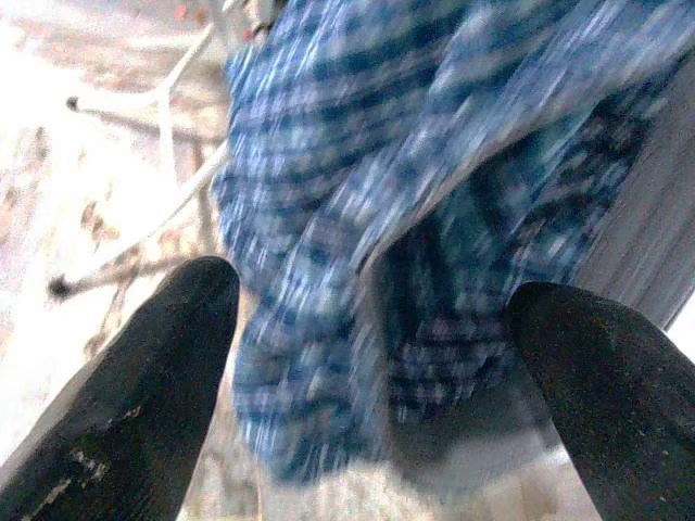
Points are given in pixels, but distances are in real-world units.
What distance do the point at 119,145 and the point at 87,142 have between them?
61mm

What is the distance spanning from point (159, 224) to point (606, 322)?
31.58 inches

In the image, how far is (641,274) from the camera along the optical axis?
0.375 ft

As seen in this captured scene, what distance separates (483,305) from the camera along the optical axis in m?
0.106

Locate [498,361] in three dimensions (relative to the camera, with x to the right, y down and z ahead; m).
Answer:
(0.038, 0.026, 0.112)

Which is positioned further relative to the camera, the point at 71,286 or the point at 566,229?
the point at 71,286

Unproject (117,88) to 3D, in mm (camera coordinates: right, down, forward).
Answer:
(-550, -404, 1025)

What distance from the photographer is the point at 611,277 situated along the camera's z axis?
11.4 centimetres

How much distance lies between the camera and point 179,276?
86mm

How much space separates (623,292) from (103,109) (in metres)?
1.106

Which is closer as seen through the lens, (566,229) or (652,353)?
(652,353)

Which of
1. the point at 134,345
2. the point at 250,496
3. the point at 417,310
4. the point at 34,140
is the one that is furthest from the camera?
the point at 34,140

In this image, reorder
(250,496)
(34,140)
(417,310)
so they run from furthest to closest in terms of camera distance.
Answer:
(34,140) → (250,496) → (417,310)

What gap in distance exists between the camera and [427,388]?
0.369 ft

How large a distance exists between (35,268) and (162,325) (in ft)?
2.854

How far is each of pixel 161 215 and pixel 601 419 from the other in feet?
2.634

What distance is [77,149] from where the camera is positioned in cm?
90.5

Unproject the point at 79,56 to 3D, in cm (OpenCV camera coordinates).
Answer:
(-64.7, -48.4, 103.8)

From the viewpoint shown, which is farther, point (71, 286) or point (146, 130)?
point (146, 130)

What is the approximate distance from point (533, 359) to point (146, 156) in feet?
3.333

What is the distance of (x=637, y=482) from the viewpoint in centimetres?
6.2

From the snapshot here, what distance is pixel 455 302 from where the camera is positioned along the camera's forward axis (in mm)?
108

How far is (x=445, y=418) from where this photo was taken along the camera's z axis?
0.114 m
